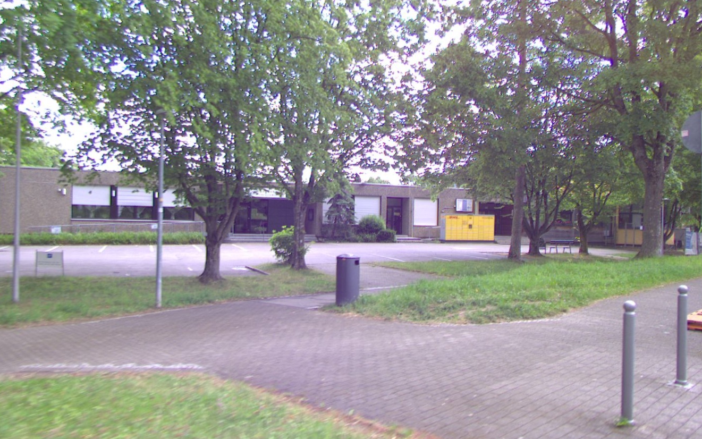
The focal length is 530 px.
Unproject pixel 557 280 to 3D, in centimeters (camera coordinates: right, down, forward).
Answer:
(405, 116, 1056)

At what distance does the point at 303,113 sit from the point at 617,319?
8710 mm

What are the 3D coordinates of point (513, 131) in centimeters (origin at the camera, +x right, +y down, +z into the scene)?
(678, -353, 2243)

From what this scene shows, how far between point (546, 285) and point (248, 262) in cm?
1533

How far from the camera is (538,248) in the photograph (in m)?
31.4

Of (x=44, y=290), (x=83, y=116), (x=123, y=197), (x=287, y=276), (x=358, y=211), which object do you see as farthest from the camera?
(x=358, y=211)

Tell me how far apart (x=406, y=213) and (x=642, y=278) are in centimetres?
2993

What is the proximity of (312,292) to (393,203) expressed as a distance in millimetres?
28612

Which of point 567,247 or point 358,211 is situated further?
point 358,211

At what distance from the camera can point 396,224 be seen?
43.8m

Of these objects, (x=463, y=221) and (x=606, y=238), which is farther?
(x=606, y=238)

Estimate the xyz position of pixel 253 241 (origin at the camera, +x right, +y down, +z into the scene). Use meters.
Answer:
(-6.53, 1.41, 35.19)

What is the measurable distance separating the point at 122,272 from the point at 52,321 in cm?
934

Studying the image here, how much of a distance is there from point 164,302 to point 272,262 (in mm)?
10580

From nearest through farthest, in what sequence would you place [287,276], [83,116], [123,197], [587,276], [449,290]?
[449,290] → [587,276] → [287,276] → [83,116] → [123,197]

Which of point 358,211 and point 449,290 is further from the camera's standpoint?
point 358,211

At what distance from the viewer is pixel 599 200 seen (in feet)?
113

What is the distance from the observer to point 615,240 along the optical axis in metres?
47.5

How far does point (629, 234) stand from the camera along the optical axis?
47343 mm

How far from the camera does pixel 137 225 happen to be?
33.4m

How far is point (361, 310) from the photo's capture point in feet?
32.1

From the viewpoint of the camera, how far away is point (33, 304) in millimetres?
10254

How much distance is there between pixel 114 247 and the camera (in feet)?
92.0
